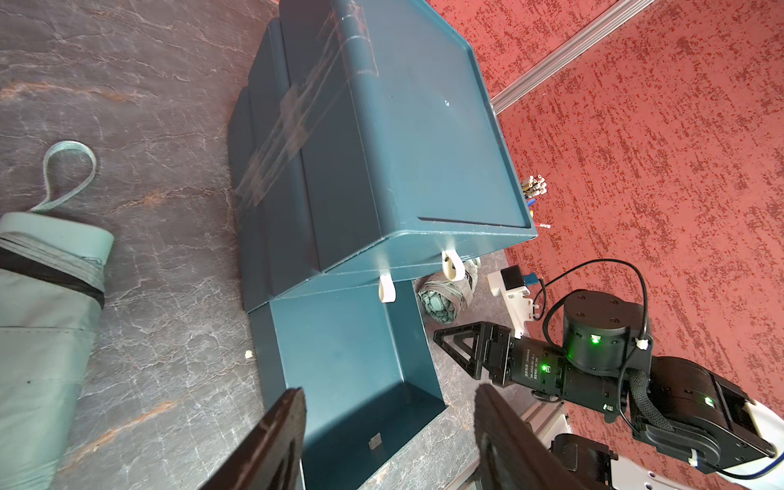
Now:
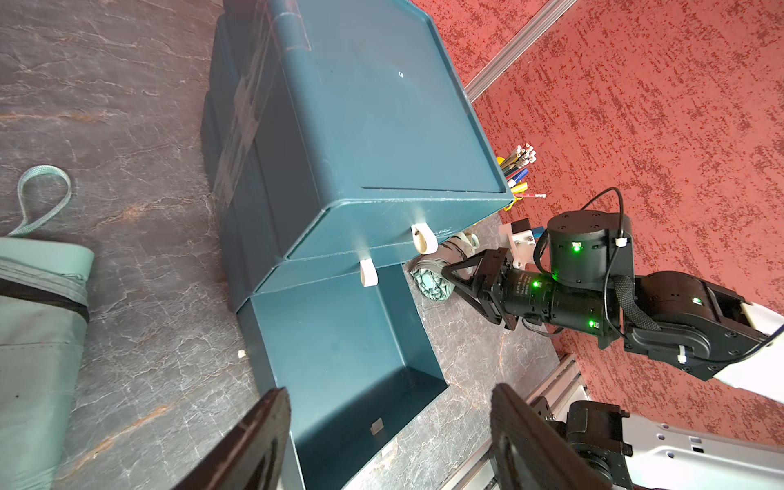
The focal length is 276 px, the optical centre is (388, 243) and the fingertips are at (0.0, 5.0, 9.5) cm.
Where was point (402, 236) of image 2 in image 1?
[429, 259]
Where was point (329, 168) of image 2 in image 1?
[392, 197]
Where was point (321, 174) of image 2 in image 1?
[383, 202]
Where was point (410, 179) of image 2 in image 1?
[455, 211]
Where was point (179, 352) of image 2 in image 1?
[187, 347]
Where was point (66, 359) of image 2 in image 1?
[80, 347]
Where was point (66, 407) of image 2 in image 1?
[75, 396]
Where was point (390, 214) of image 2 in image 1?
[430, 242]
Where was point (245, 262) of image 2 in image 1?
[269, 266]
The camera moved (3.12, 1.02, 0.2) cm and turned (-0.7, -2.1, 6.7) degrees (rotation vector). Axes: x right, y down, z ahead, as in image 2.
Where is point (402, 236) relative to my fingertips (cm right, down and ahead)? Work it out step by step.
In image 1: (429, 259)
Lens distortion: small
Corrected for the turn = (429, 259) rotated by (0.7, 2.1, -6.7) degrees = (441, 250)
Disparity in x = 441 − 402 = 39 px
Pixels from centre = 441 − 388 = 53 px
Depth = (focal length × move right − pixels from centre × move ahead) / disparity = (276 × 3.12 − 53 × 0.2) / 39 = (861.12 − 10.6) / 39 = 850.52 / 39 = 21.8 cm
Right of the camera = (x − centre x) × depth / focal length = (402 − 388) × 21.8 / 276 = 1.1 cm
Down from the camera = (y − centre y) × depth / focal length = (236 − 243) × 21.8 / 276 = -0.6 cm
Offset = (right, down, depth) − fingertips = (1.1, -0.6, 21.8) − (0.0, 5.0, 9.5) = (1.1, -5.6, 12.3) cm
Between the fingers? no
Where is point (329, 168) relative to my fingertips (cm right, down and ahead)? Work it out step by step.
In image 1: (392, 197)
Lens distortion: small
Corrected for the turn = (392, 197) rotated by (0.7, 2.1, -6.7) degrees = (397, 193)
Disparity in x = 397 − 329 = 68 px
Pixels from centre = 397 − 388 = 9 px
Depth = (focal length × move right − pixels from centre × move ahead) / disparity = (276 × 3.12 − 9 × 0.2) / 68 = (861.12 − 1.8) / 68 = 859.32 / 68 = 12.6 cm
Right of the camera ≈ -2.7 cm
Down from the camera ≈ -3.2 cm
Offset = (right, down, depth) − fingertips = (-2.7, -3.2, 12.6) − (0.0, 5.0, 9.5) = (-2.7, -8.2, 3.1) cm
Between the fingers? no
